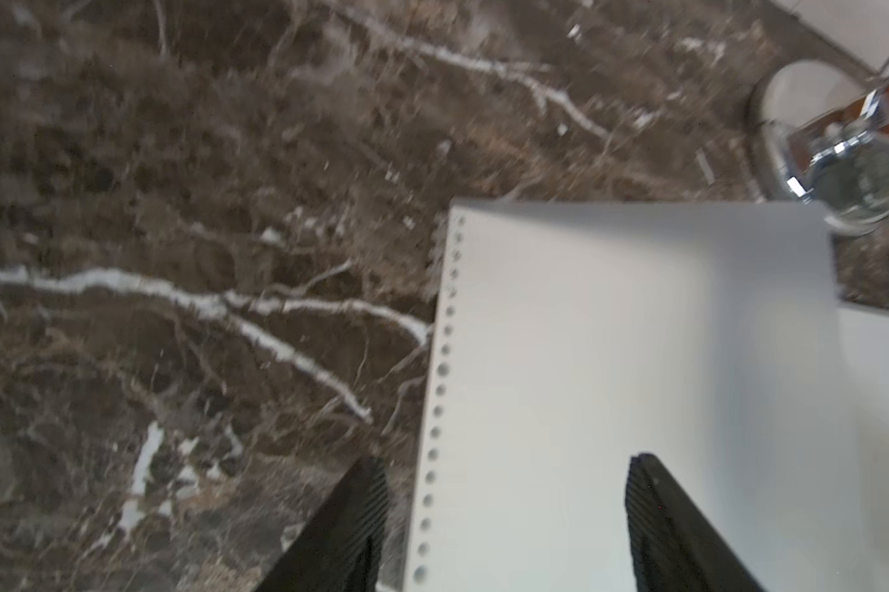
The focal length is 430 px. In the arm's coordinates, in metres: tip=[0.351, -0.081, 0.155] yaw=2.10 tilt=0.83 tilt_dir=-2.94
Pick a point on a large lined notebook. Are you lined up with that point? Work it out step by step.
Large lined notebook: at (639, 327)
Going straight down, the gripper lands at: (411, 423)
Gap right in the picture: about 0.139 m
Gap up in the picture: about 0.049 m
Picture right, in the arm's axes = (cos(yaw), sin(yaw)) = (cos(2.10), sin(2.10)) = (-0.505, 0.863)
Picture up, in the arm's axes = (-sin(yaw), cos(yaw)) = (-0.863, -0.505)
Move = gap right * picture right + gap up * picture up = 0.139 * (-0.505, 0.863) + 0.049 * (-0.863, -0.505) = (-0.112, 0.095) m
Goal = tip + move = (0.351, -0.081) + (-0.112, 0.095) = (0.239, 0.014) m
Distance to move = sqrt((-0.112)^2 + 0.095^2) = 0.147 m
Lined up (within 0.02 m)? 0.147 >= 0.02, so no
